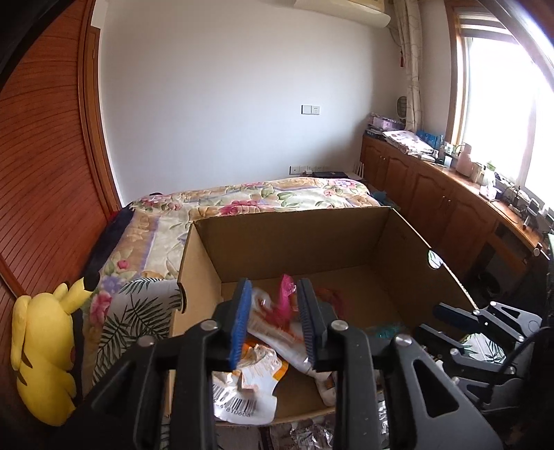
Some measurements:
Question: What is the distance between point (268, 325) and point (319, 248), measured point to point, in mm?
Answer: 141 millimetres

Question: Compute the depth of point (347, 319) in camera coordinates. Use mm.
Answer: 281 millimetres

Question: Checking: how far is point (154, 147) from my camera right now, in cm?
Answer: 156.9 centimetres

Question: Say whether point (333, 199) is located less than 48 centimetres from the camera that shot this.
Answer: No

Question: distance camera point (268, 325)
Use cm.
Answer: 24.9 centimetres

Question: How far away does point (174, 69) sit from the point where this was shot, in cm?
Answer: 120.8 centimetres

